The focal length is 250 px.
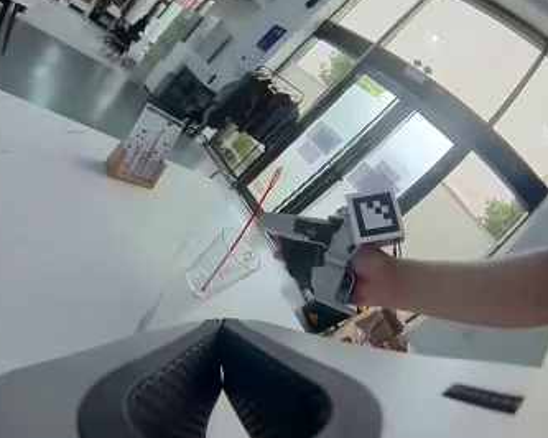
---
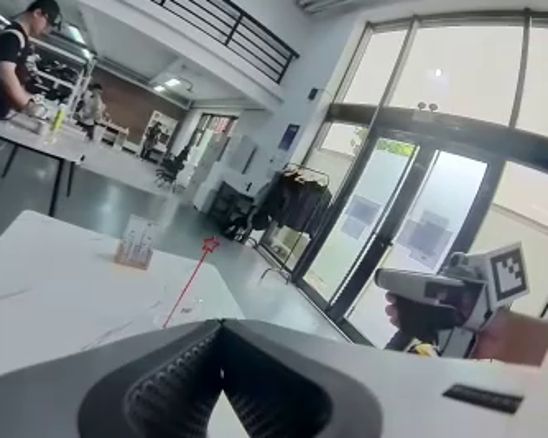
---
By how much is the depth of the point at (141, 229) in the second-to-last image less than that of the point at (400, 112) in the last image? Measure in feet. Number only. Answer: 8.9
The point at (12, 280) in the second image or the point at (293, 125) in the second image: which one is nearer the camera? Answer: point at (12, 280) in the second image
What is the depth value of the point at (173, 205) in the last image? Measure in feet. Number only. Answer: 13.7
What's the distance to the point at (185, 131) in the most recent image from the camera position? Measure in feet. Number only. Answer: 19.8
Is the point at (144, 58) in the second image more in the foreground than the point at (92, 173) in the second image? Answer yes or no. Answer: No
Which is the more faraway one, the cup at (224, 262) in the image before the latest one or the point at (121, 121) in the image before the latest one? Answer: point at (121, 121) in the image before the latest one
